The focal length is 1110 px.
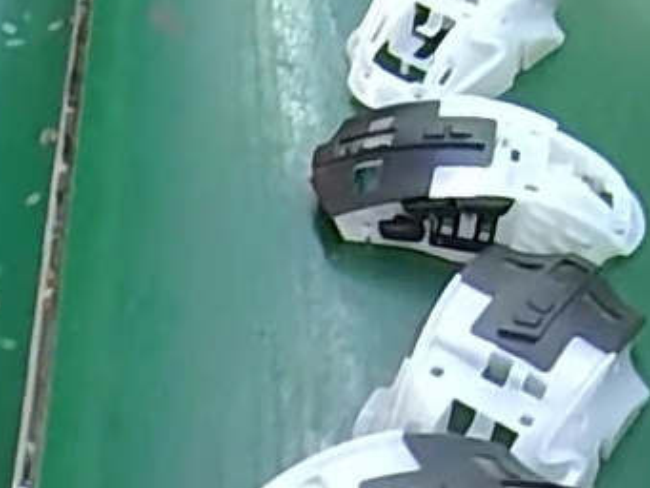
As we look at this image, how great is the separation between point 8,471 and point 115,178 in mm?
129

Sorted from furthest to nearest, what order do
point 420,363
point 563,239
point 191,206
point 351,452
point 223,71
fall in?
point 223,71
point 191,206
point 563,239
point 420,363
point 351,452

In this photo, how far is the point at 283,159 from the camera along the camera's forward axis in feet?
1.393

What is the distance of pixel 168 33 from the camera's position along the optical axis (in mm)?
466

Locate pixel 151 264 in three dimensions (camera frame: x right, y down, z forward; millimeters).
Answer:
(-60, 7, 390)

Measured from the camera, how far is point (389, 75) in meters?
0.433

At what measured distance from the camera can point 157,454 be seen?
1.086 feet

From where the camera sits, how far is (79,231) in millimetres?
404

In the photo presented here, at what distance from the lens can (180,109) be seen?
442mm

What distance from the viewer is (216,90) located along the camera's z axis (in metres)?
0.448

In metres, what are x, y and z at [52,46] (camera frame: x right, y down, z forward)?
(-0.112, -0.081, 0.459)

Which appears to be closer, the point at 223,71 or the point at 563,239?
the point at 563,239

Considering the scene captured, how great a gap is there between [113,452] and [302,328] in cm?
7.2

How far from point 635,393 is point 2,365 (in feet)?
0.643

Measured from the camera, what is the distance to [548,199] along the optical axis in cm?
36.7

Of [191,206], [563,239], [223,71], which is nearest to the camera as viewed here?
[563,239]

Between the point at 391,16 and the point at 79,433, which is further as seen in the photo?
the point at 391,16

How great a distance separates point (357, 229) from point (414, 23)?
102mm

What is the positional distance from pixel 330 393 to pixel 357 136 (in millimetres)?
99

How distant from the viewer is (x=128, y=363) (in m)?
0.359

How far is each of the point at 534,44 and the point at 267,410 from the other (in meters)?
0.201

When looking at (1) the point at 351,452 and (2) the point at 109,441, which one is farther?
(2) the point at 109,441

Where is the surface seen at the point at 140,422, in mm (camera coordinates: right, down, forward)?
(-56, 54, 340)
